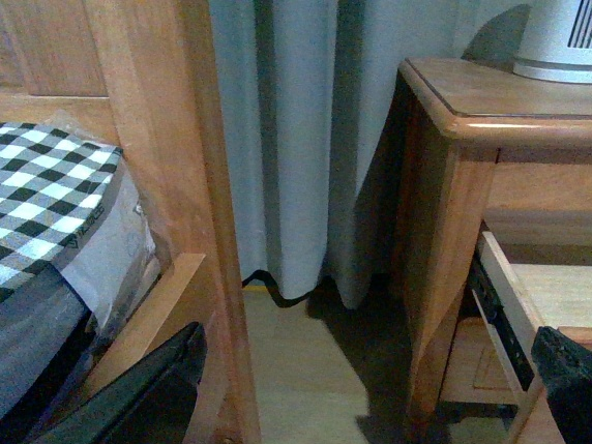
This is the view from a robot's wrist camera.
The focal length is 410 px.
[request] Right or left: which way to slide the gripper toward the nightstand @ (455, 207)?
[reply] right
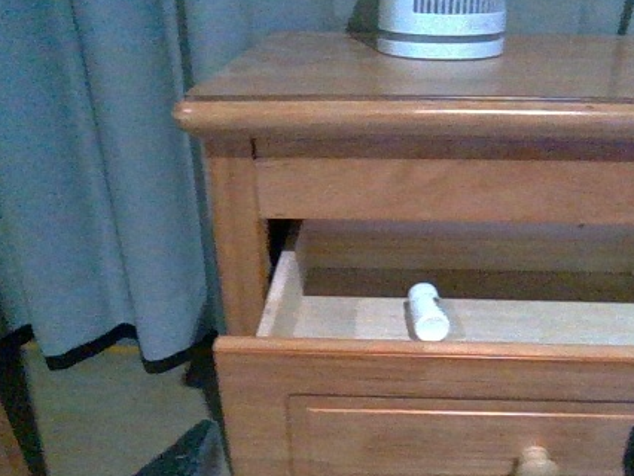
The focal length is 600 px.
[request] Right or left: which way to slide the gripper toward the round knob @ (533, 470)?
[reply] right
